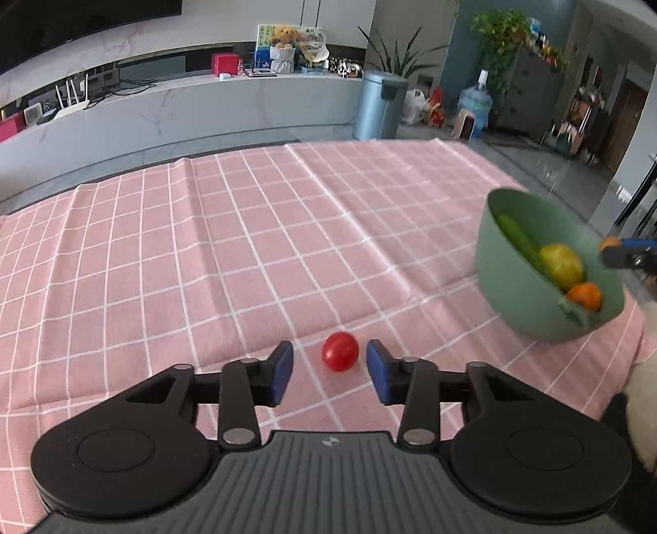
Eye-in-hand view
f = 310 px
Input: Depth estimate for the spot at pixel (437, 142), please. Measure in inches.
Output: 23.2 inches
Input: Looking at this photo, what's the depth of the spot at pixel (312, 360)? Measure in inches.
Output: 8.7 inches
Input: camera to the spot at pixel (559, 139) longer than camera to the spot at pixel (156, 114)?
Output: Yep
Input: Now find how far the spot at pixel (205, 425) is from the spot at pixel (312, 360). Measure in inches.
Output: 3.6 inches
